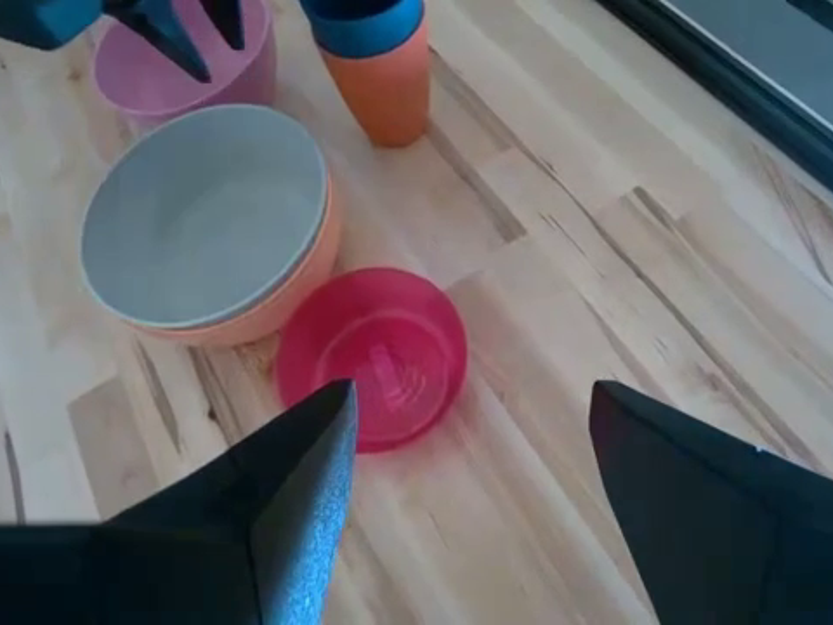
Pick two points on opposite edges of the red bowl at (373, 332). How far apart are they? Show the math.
Physical span ≈ 11.9 cm
Opposite edges: (300, 305), (450, 403)
Span in the image = √((450 - 300)² + (403 - 305)²) = 179 px
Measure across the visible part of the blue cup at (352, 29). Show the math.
Physical span ≈ 6.6 cm
Opposite edges: (311, 29), (415, 29)
Span in the image = 415 - 311 = 104 px
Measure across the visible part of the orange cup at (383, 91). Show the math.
Physical span ≈ 6.3 cm
Opposite edges: (346, 103), (429, 77)
Span in the image = √((429 - 346)² + (103 - 77)²) = 87 px
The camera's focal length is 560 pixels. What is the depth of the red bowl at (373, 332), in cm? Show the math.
Depth = focal length × physical span / span in the image = 560 × 11.9 / 179 = 37.2 cm
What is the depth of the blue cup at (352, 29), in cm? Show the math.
Depth = focal length × physical span / span in the image = 560 × 6.6 / 104 = 35.5 cm
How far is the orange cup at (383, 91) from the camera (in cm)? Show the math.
Depth = focal length × physical span / span in the image = 560 × 6.3 / 87 = 40.6 cm
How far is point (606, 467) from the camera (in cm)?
9.8
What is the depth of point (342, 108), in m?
0.482
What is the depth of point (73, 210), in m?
0.481
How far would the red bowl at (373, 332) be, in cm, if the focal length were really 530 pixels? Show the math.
Depth = focal length × physical span / span in the image = 530 × 11.9 / 179 = 35.2 cm
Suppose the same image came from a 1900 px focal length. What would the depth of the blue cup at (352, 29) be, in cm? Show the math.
Depth = focal length × physical span / span in the image = 1900 × 6.6 / 104 = 120.6 cm
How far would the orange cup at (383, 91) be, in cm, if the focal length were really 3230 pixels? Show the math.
Depth = focal length × physical span / span in the image = 3230 × 6.3 / 87 = 233.9 cm
